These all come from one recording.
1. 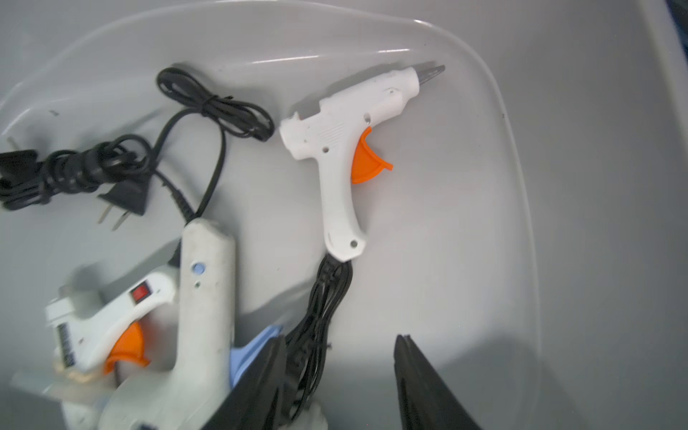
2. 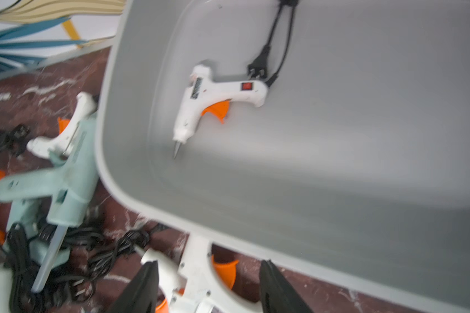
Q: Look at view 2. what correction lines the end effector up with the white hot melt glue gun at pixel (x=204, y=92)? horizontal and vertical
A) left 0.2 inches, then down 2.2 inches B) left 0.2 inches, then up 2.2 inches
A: B)
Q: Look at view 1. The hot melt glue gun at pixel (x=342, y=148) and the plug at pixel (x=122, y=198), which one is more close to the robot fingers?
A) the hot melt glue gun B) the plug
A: A)
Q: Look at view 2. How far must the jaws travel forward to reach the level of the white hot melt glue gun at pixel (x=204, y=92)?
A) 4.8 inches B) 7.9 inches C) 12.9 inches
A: B)
